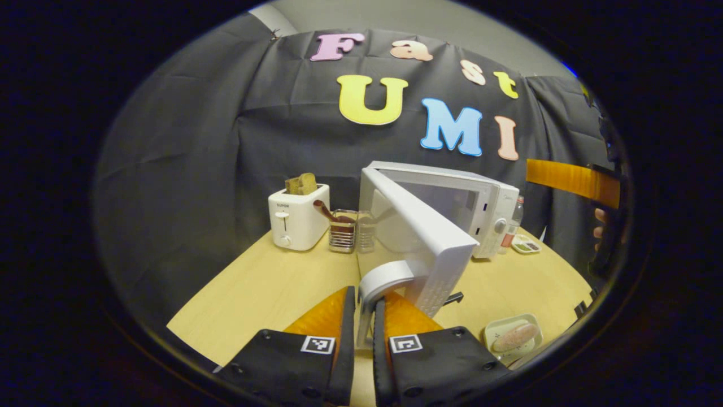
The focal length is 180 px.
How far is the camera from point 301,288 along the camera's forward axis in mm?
338

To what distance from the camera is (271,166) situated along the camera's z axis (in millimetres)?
783

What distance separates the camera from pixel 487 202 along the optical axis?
0.426m

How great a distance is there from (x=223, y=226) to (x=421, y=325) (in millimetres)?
883

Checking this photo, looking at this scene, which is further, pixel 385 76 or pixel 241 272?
pixel 385 76

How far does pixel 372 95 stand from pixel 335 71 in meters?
0.262

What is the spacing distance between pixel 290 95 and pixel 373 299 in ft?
3.212

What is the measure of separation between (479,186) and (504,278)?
12.71 inches

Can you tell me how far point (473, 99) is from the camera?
723mm

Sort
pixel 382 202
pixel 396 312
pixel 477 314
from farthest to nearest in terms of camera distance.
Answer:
pixel 477 314 > pixel 382 202 > pixel 396 312

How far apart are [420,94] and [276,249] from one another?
1019mm

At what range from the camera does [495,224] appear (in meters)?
0.413

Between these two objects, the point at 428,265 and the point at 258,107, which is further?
the point at 258,107

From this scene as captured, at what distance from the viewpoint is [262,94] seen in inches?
25.69

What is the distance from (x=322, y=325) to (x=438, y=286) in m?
0.080

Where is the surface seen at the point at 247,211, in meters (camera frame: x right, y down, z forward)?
(-0.609, 0.027, 0.825)

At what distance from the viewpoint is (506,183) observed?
2.708ft

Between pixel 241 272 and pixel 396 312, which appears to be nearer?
pixel 396 312

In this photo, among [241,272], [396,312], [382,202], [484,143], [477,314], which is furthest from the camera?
[484,143]

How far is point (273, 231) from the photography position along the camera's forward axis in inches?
18.54

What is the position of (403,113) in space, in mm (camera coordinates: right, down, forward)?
(205, -524, 773)

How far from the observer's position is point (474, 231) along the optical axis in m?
0.460

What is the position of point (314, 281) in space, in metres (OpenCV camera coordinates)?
(-0.107, 0.194, 0.369)
